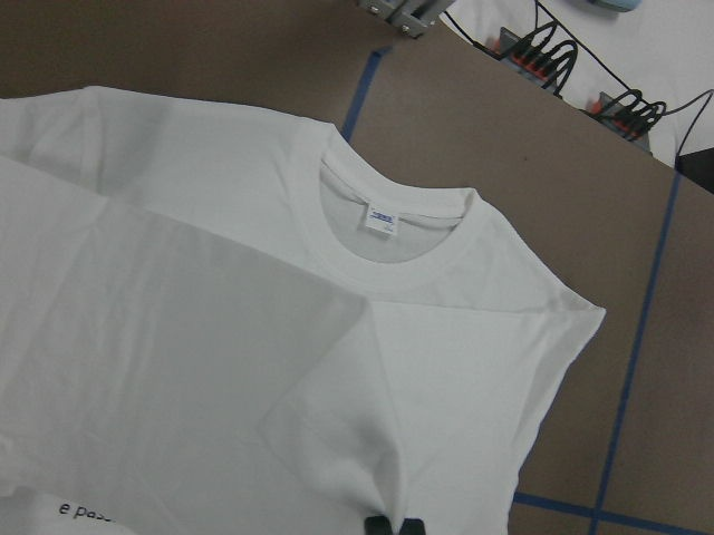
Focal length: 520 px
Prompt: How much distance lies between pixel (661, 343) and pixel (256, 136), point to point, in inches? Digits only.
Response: 19.7

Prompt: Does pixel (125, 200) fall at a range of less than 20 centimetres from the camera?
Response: no

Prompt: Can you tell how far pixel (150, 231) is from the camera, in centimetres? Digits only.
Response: 26.8

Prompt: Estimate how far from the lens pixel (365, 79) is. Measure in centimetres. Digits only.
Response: 45.1

